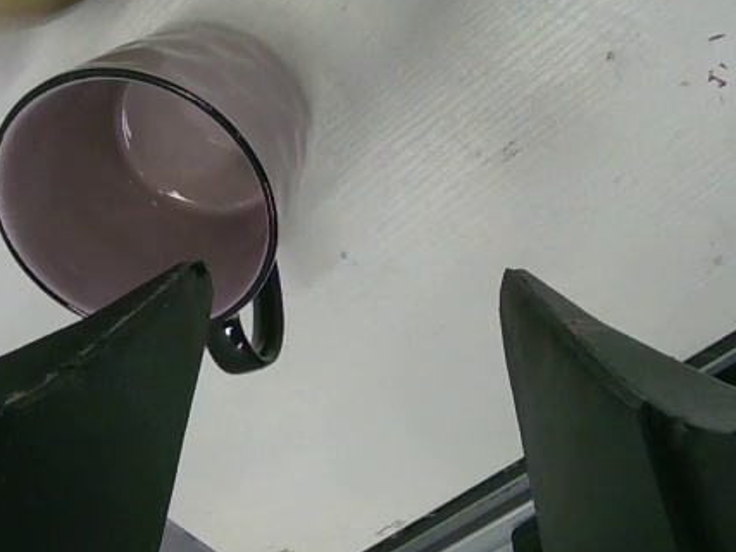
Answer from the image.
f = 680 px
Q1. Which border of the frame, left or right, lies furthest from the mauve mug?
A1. right

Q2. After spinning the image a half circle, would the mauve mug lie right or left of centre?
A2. right

